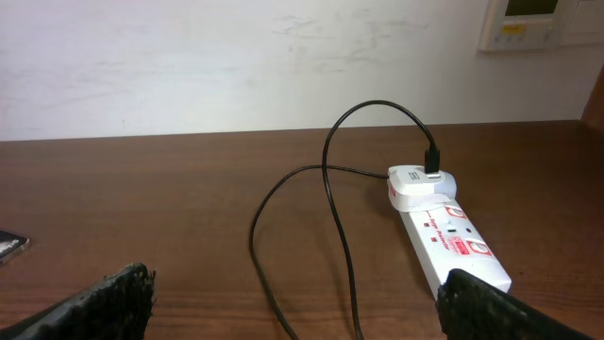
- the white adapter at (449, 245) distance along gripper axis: 17 centimetres
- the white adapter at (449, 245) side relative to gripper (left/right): Right
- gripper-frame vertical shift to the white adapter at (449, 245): Down 12 centimetres
